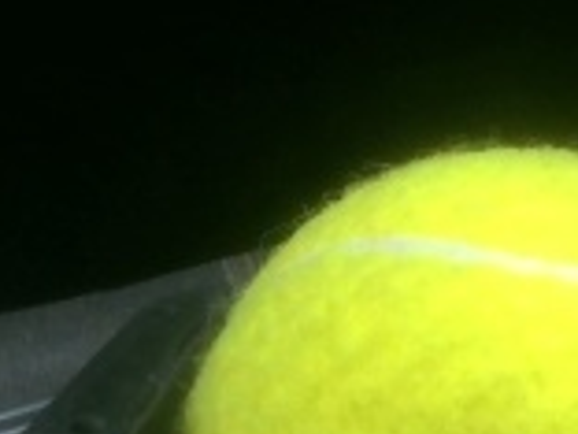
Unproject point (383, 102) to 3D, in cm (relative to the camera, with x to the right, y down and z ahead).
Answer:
(13.9, -16.4, 116.8)

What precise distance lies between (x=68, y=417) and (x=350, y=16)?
1.045 meters

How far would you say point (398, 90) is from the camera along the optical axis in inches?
45.73

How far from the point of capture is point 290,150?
46.56 inches

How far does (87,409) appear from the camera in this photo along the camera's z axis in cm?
7.6

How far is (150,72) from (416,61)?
36.1 centimetres

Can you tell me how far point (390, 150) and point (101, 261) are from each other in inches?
17.92

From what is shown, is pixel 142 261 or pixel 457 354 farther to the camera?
pixel 142 261

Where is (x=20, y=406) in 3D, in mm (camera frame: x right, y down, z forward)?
(-395, 285, 1257)

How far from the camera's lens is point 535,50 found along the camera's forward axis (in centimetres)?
117.2

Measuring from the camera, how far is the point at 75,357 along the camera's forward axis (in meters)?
1.332

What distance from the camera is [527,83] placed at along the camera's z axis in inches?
47.48

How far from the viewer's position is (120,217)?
118.8 cm

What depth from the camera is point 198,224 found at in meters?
1.228

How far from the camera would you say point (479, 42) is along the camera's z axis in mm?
1142

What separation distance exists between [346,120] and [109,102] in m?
0.322

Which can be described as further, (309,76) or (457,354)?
(309,76)

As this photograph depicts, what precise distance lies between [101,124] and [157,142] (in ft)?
0.248

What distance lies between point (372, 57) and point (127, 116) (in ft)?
1.091

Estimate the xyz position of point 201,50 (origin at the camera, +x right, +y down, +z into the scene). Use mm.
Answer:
(-104, -207, 1058)
